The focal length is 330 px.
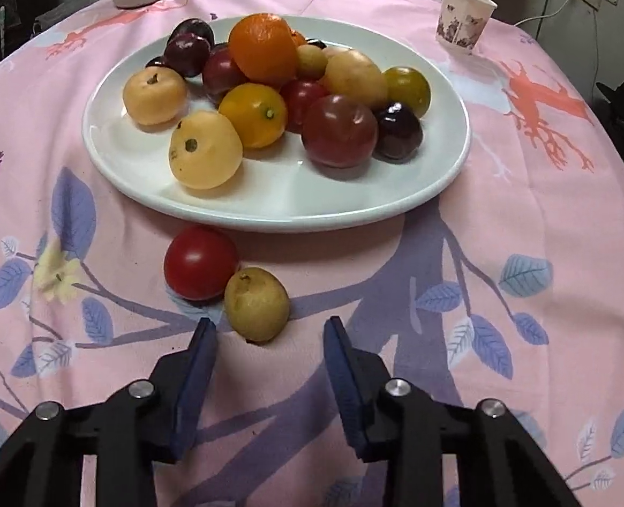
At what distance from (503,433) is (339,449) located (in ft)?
0.228

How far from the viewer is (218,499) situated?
95mm

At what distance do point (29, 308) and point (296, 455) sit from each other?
5.75 inches

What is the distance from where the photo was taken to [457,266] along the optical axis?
0.526 feet

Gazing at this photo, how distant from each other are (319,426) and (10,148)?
31.0cm

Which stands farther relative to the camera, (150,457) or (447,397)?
(447,397)

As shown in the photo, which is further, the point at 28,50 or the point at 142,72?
the point at 28,50

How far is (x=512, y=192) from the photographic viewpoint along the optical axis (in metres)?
0.192

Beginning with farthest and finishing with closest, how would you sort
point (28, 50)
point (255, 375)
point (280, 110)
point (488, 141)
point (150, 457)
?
point (28, 50) → point (488, 141) → point (280, 110) → point (255, 375) → point (150, 457)

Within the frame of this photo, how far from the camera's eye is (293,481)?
103 millimetres

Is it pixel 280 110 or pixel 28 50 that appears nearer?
pixel 280 110

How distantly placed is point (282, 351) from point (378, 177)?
108 millimetres

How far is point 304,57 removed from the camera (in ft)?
0.582

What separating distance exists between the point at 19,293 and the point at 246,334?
0.424ft

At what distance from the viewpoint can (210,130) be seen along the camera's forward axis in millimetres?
139

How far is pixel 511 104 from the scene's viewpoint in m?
0.255

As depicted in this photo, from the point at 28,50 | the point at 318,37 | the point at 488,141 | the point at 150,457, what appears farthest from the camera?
the point at 28,50

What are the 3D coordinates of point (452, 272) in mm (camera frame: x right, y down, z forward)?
(72, 10, 159)

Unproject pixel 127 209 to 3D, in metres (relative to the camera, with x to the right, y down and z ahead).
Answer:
(-0.099, -0.024, 0.158)

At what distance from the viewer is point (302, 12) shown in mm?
352

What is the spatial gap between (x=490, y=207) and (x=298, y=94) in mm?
135

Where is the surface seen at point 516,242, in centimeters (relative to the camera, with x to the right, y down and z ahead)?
(12.2, -0.5, 16.9)

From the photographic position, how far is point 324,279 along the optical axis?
151 millimetres
